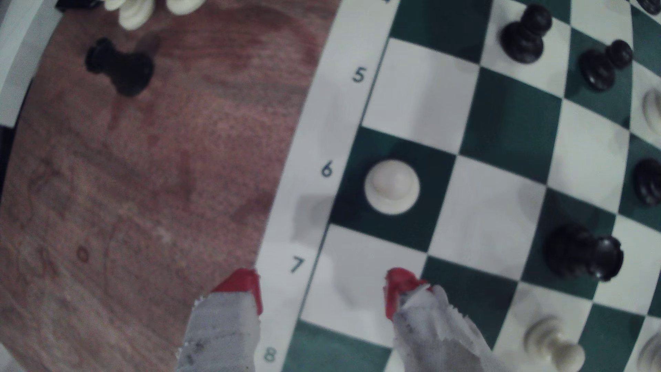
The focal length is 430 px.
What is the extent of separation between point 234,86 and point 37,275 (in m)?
0.152

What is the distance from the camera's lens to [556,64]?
14.4 centimetres

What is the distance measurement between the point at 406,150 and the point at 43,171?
7.12 inches

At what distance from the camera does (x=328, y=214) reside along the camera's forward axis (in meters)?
0.150

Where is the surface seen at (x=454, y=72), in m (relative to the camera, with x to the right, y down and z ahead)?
(0.040, -0.046, 0.148)

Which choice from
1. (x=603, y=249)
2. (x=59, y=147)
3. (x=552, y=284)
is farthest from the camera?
(x=59, y=147)

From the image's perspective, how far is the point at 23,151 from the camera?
0.553ft

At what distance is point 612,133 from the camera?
14.1 centimetres

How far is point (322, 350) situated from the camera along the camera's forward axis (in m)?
0.148

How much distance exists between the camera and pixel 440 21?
0.150 metres

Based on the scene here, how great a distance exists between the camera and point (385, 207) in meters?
0.142

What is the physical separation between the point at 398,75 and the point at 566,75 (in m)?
0.070

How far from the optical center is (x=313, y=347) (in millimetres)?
149

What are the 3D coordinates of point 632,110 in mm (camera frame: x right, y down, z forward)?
(124, -37, 140)

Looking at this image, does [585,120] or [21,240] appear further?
[21,240]

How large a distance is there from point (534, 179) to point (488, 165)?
0.064 feet

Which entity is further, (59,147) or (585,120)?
(59,147)

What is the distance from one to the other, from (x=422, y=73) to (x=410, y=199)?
0.154 ft

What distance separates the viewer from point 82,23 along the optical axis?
0.550 ft

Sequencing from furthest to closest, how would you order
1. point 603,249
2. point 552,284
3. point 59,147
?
point 59,147
point 552,284
point 603,249

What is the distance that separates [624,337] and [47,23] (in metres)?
0.357

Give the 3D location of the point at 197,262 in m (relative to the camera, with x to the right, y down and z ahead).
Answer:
(-0.058, 0.026, 0.155)
